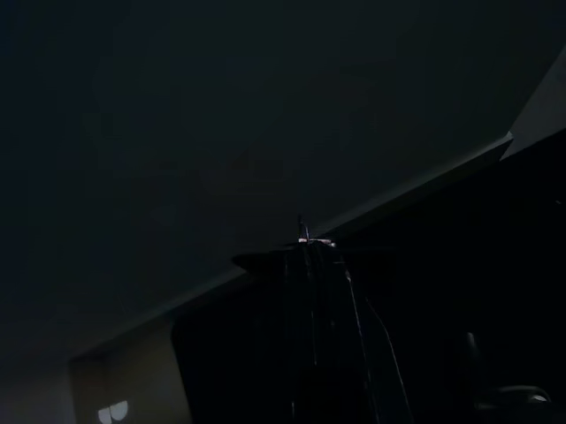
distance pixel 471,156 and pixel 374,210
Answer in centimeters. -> ~19cm
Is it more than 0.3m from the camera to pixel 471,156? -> Yes
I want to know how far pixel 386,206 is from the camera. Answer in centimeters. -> ~66cm
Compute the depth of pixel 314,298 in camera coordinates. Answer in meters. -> ~0.08m
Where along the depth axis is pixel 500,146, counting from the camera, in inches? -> ~24in
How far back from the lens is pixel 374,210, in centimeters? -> ~66cm
